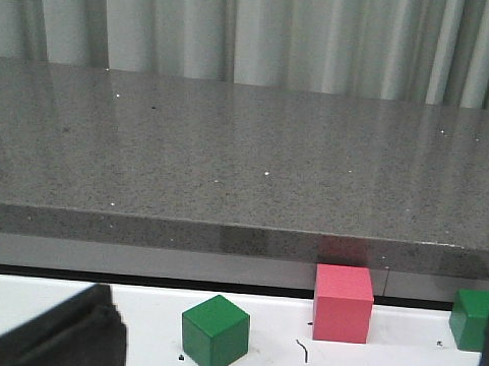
If you kept only the pixel columns with index below width / 2, would the pink cube seen at [345, 289] still be visible? no
If the pink cube seen at [345, 289] stays put and the green cube seen at [216, 324] is nudged so they touch, which way is the green cube seen at [216, 324] nudged, left or right, as the camera sees it? right
